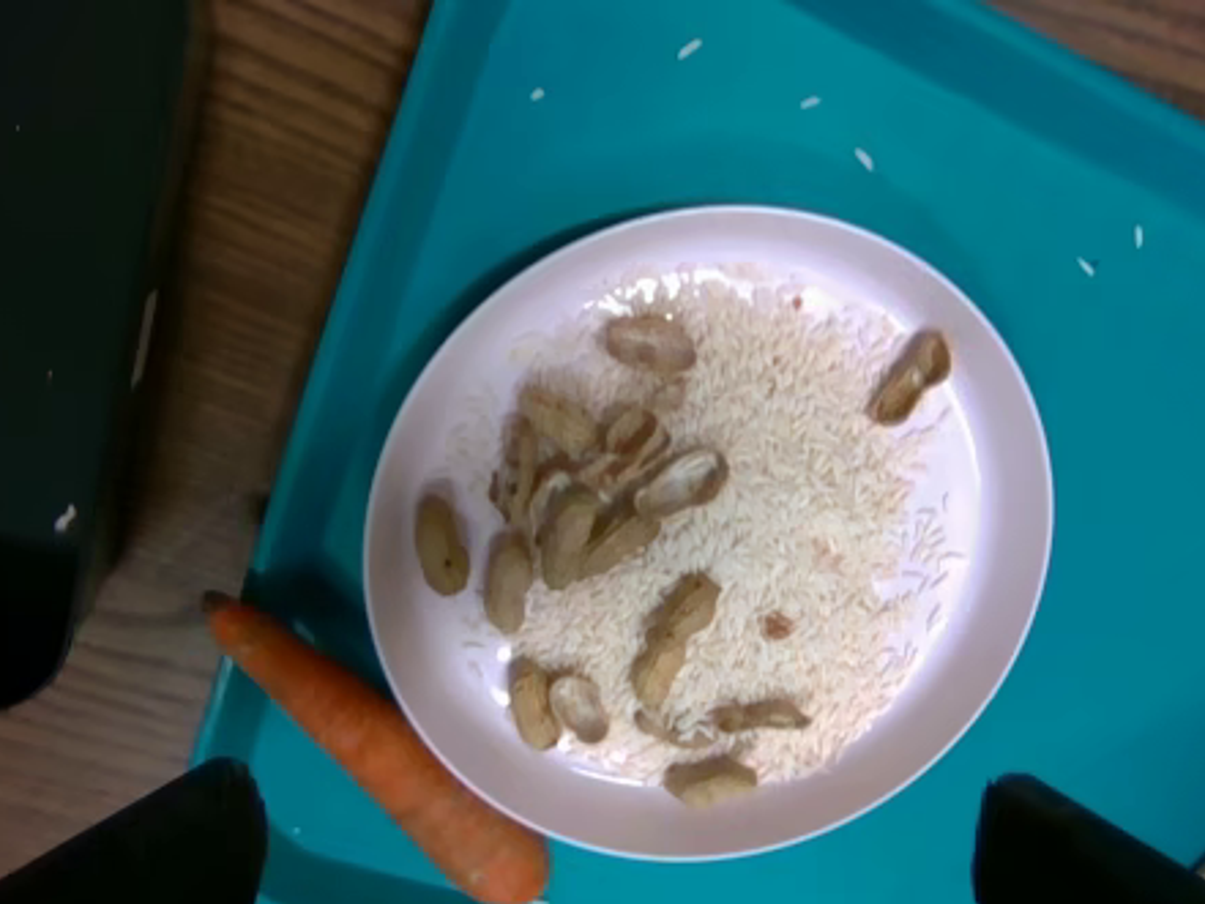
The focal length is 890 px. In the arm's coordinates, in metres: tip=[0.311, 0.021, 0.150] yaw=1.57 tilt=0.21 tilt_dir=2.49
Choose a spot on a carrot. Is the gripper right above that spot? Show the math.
Carrot: at (490, 856)
Where the gripper would land: (547, 471)
Offset right in the picture ≈ -0.018 m
Offset up in the picture ≈ -0.107 m
Picture right, in the arm's axes = (cos(yaw), sin(yaw)) = (cos(1.57), sin(1.57)) = (0.001, 1.000)
Picture up, in the arm's axes = (-sin(yaw), cos(yaw)) = (-1.000, 0.001)
Move = offset right × picture right + offset up × picture up = -0.018 × (0.001, 1.000) + (-0.107) × (-1.000, 0.001) = (0.107, -0.018) m
New position = tip + move = (0.311, 0.021) + (0.107, -0.018) = (0.418, 0.003) m
Distance to move = √(0.107² + (-0.018)²) = 0.109 m
Lined up (within 0.02 m)? 0.109 ≥ 0.02, so no
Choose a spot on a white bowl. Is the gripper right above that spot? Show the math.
White bowl: at (616, 817)
Where the gripper would land: (547, 471)
Offset right in the picture ≈ 0.019 m
Offset up in the picture ≈ -0.107 m
Picture right, in the arm's axes = (cos(yaw), sin(yaw)) = (cos(1.57), sin(1.57)) = (0.001, 1.000)
Picture up, in the arm's axes = (-sin(yaw), cos(yaw)) = (-1.000, 0.001)
Move = offset right × picture right + offset up × picture up = 0.019 × (0.001, 1.000) + (-0.107) × (-1.000, 0.001) = (0.107, 0.019) m
New position = tip + move = (0.311, 0.021) + (0.107, 0.019) = (0.418, 0.040) m
Distance to move = √(0.107² + 0.019²) = 0.109 m
Lined up (within 0.02 m)? 0.109 ≥ 0.02, so no
